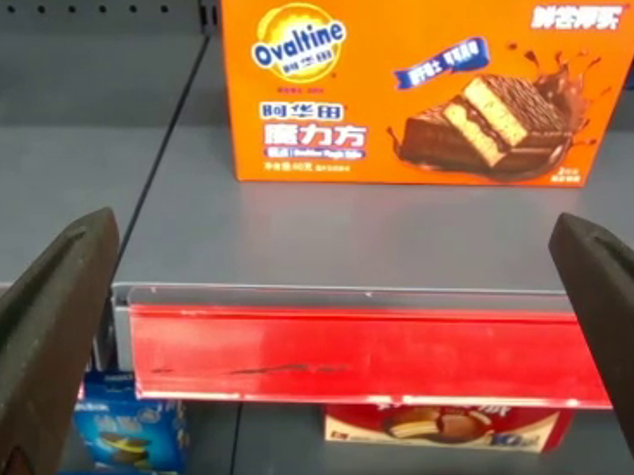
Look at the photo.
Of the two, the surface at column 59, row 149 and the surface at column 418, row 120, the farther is the surface at column 59, row 149.
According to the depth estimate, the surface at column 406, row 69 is 26 centimeters from the camera.
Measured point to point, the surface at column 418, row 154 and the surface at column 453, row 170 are 2 centimeters apart.
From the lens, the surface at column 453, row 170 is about 29 centimeters away.
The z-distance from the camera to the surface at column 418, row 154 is 28 centimeters.
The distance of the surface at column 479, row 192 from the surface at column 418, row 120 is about 5 centimeters.
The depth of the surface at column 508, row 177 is 29 centimeters.
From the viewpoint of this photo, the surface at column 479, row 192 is 29 centimeters away.
